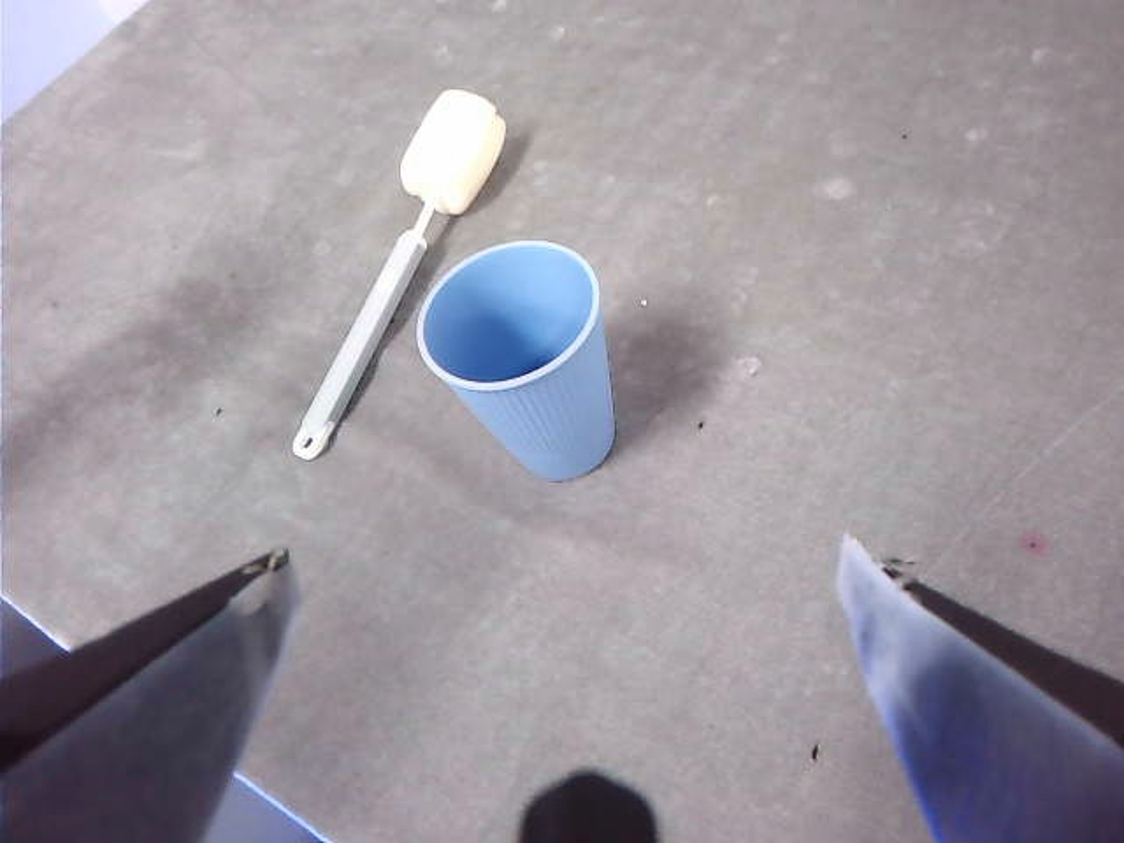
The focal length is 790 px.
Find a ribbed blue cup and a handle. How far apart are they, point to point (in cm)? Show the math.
Ribbed blue cup: at (510, 325), depth ≈ 39.2 cm
Handle: at (392, 281), depth ≈ 50.7 cm
Offset in the image plane ≈ 9.4 cm
Depth offset = 50.7 − 39.2 = 11.5 cm
Straight-line distance = √(offset in the image plane² + depth offset²) = √(9.4² + 11.5²) = 14.9 cm
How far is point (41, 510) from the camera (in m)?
0.483
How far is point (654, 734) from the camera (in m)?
0.339
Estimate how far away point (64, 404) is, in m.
0.528
